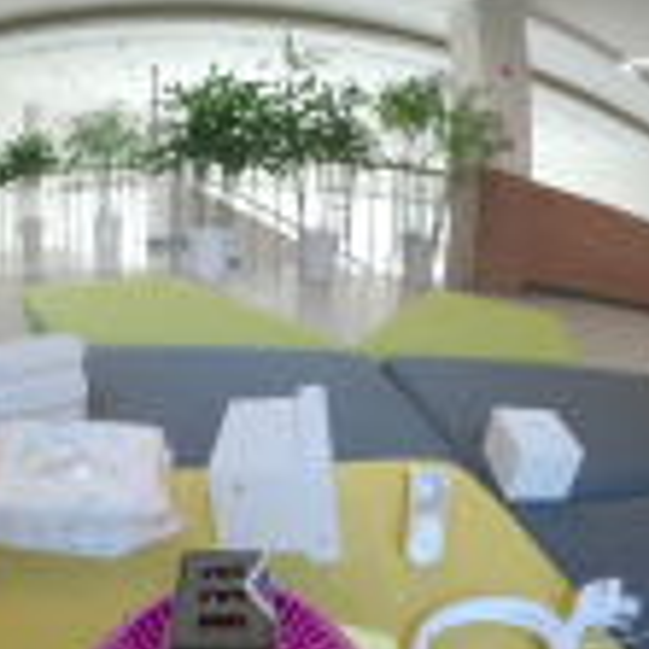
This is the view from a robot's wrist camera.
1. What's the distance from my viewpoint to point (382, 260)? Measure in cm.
about 523.4 centimetres
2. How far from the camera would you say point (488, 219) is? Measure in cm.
about 467.4 centimetres
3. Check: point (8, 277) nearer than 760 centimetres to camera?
yep
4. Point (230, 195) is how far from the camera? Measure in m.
about 4.768 metres
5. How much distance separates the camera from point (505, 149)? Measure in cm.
about 460.9 centimetres
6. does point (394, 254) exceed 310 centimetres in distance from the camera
yep
